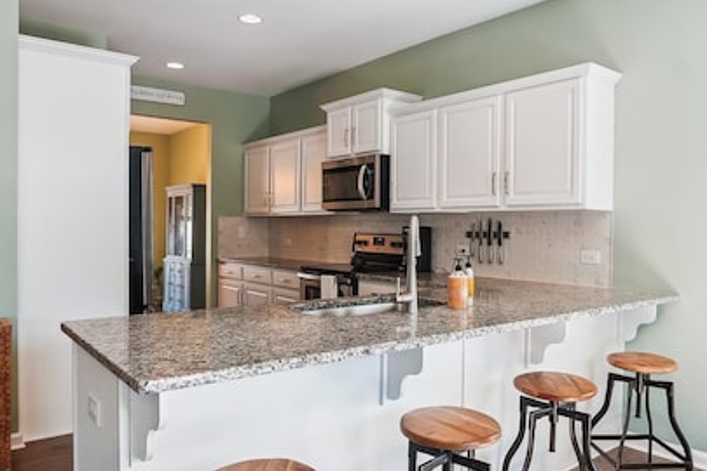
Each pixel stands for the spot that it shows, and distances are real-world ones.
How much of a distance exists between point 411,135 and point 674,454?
8.46ft

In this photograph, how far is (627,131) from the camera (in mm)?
3262

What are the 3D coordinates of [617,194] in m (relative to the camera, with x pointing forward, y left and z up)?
(3.30, -1.50, 0.23)

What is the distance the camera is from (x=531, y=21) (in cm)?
382

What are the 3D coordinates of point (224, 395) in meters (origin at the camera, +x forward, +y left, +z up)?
(1.78, 0.39, -0.48)

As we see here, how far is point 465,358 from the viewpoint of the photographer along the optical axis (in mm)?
2412

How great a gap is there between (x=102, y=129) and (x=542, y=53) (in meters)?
2.82

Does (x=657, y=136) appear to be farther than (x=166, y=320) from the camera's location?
Yes

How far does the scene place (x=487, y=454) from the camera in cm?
253

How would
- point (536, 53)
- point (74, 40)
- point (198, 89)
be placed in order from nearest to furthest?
point (536, 53) < point (74, 40) < point (198, 89)

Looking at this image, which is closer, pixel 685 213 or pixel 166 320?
pixel 166 320

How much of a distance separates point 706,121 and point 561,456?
6.08 ft

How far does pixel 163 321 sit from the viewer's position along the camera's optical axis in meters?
2.14

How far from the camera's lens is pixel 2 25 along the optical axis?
3.33m

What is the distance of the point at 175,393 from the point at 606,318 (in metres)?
2.32

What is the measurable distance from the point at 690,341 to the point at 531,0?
225cm

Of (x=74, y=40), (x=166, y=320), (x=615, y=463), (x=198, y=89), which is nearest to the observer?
(x=166, y=320)

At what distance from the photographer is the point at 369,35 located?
4.50 meters

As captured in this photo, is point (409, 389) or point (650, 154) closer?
point (409, 389)

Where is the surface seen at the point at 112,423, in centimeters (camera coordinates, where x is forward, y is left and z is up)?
(166, 67, -52)

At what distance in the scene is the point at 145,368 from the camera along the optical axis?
1.44m

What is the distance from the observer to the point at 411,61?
15.6ft

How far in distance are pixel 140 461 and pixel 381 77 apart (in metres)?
4.02
